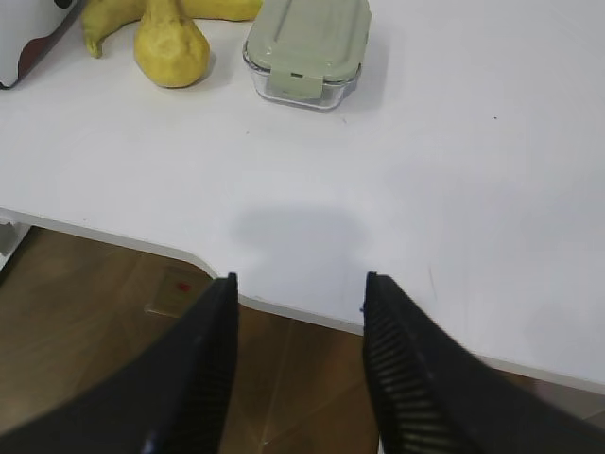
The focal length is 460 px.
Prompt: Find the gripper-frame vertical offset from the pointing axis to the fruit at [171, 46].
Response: Up by 0.034 metres.

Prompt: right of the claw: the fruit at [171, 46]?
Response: No.

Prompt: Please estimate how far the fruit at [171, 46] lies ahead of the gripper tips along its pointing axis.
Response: 0.328 metres.

